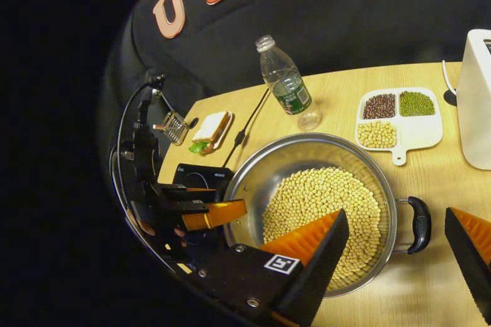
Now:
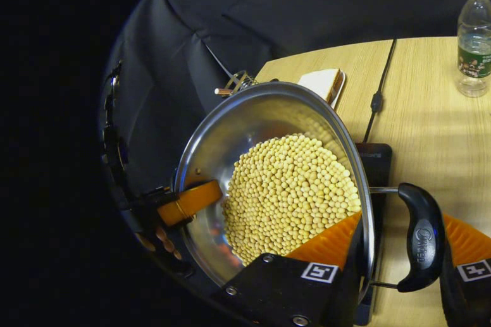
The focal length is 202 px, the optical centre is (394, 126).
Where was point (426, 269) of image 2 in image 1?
on the gripper
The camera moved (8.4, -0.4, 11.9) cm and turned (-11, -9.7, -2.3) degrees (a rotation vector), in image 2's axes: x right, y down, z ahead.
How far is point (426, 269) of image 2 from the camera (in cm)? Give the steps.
In image 1: it moves with the camera, so can't triangulate
Estimated depth ≈ 7.7 cm
